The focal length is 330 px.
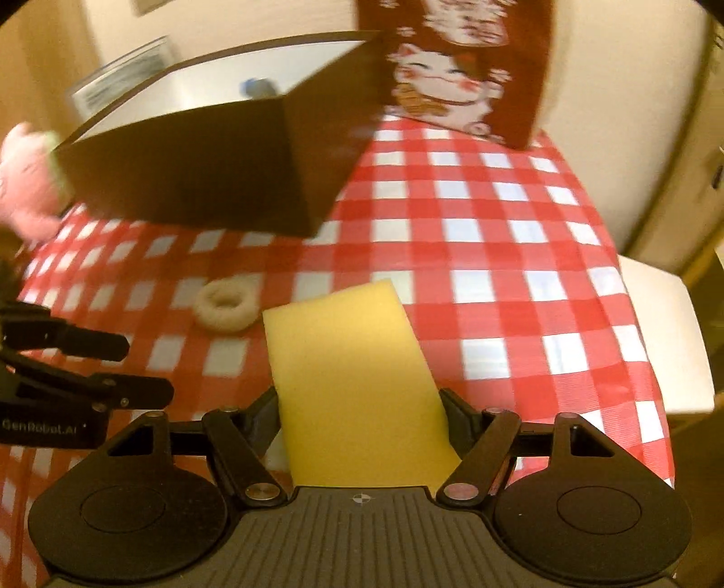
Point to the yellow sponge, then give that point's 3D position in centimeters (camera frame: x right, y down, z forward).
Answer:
(358,385), at (0.0, 2.8, 13.0)

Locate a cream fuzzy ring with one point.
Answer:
[225, 306]

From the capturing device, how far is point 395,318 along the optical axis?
145 millimetres

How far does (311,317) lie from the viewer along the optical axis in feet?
0.490

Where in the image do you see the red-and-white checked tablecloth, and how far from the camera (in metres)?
(498, 253), 0.235 metres

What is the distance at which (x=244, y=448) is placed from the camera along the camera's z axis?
7.3 cm

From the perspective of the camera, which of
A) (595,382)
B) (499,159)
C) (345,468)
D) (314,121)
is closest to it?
(345,468)

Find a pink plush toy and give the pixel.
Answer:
(25, 181)

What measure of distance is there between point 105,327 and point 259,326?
15.5 cm

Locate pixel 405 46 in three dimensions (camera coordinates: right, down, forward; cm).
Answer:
(5.3, -29.8, 28.7)

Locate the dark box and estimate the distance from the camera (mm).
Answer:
(204, 168), 221 mm

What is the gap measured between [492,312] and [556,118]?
582 mm

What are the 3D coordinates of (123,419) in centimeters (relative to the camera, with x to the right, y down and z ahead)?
(-16.3, 7.3, 18.5)

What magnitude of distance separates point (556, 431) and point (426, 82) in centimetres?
37.7

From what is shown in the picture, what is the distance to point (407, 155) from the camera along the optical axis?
0.319 metres

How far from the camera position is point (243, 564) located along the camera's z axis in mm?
38

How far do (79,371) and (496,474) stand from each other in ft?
0.996

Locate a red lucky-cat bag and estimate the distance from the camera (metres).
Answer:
[453,68], 0.280 metres

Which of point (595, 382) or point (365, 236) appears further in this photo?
point (365, 236)

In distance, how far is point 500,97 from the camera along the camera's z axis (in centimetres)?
27.6

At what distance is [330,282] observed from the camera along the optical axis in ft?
0.772

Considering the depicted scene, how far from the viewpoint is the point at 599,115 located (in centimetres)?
47.0

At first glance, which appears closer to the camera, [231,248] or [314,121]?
[314,121]
